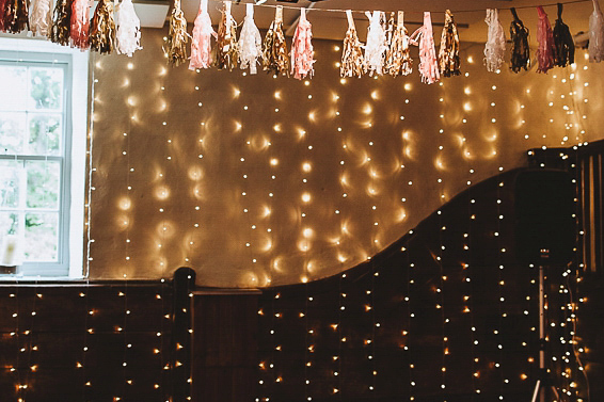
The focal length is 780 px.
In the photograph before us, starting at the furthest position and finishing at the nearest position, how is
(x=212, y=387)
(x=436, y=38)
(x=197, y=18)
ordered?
(x=436, y=38) → (x=212, y=387) → (x=197, y=18)

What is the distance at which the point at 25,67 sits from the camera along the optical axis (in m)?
5.21

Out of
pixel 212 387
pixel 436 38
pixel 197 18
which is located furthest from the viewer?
pixel 436 38

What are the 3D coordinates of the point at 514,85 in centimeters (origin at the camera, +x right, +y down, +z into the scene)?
(155, -84, 560)

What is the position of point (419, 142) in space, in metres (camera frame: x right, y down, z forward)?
(0.83, -0.41, 5.42)

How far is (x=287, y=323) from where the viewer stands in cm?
504

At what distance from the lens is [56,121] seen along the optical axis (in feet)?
17.1

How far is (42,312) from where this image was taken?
470 cm

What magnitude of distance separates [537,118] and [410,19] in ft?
4.49

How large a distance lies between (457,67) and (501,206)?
5.26ft

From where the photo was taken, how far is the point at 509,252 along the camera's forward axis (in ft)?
17.5

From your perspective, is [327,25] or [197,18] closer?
[197,18]

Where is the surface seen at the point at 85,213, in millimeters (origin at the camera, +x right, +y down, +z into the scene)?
(-1368, 79, 4988)

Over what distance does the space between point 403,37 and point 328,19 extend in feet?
3.20

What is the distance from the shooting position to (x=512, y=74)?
5.62m

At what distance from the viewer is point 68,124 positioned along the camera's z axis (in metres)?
5.21

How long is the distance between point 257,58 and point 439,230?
1.95 meters

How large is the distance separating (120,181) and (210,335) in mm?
1168

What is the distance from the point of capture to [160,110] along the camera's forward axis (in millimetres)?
5109

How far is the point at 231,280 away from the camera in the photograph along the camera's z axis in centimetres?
511

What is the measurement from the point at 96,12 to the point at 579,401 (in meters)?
3.83

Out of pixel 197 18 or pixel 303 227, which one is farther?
pixel 303 227
